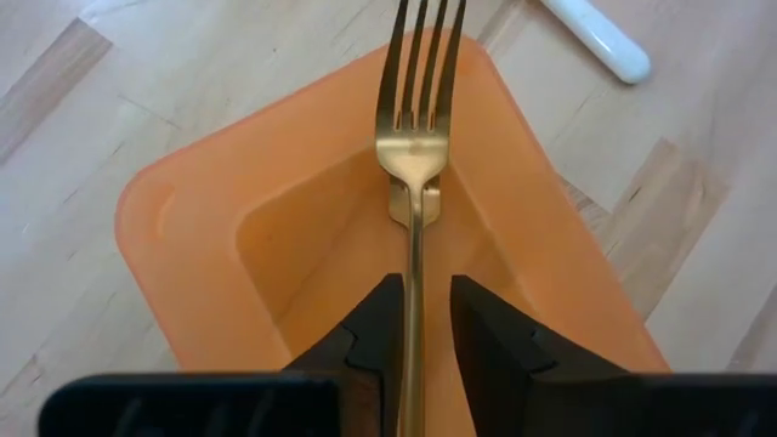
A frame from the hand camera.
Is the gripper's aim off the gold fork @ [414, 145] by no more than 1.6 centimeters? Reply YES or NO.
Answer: NO.
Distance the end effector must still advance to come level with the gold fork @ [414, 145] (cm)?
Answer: ~4.0 centimeters.
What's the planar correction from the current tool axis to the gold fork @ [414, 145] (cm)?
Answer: 0.2 centimeters to the left, 3.4 centimeters up.
